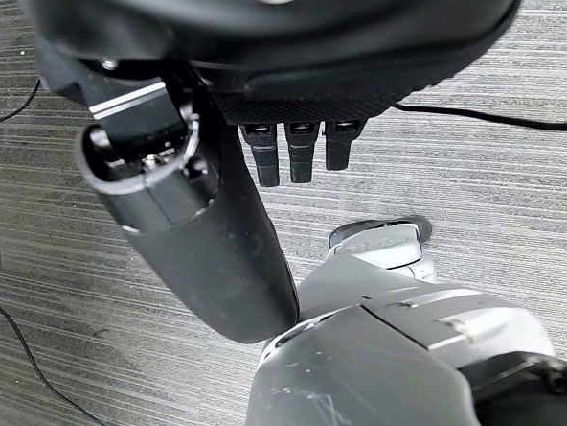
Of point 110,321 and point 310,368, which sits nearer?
point 310,368

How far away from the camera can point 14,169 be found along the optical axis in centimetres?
83.0

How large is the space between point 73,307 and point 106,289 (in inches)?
4.80

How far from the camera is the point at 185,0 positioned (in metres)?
0.04

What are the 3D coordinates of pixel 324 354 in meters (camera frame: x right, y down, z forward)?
(0.015, 0.051, 0.102)

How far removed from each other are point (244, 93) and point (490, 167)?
62.7cm

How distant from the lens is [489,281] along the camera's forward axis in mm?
537

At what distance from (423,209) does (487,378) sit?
1.733 ft

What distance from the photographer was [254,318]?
9.2cm

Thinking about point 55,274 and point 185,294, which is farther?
point 55,274

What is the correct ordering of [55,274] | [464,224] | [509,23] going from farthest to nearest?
[55,274] → [464,224] → [509,23]

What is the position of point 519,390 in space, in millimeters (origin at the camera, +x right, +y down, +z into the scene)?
(69, 52, 83)

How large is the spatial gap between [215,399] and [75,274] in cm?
49.3

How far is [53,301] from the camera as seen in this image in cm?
76.8

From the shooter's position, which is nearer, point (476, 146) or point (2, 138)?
point (476, 146)

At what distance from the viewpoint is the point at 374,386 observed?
0.280 feet

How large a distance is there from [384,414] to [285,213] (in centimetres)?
56.1

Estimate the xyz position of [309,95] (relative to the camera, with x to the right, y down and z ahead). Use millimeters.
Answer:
(6, -25, 64)

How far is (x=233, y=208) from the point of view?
0.07 m

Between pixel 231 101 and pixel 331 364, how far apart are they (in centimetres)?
8.9

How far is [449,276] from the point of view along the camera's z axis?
551mm

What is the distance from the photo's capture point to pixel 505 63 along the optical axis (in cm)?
55.6

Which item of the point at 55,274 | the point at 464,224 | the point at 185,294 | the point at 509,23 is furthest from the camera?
the point at 55,274
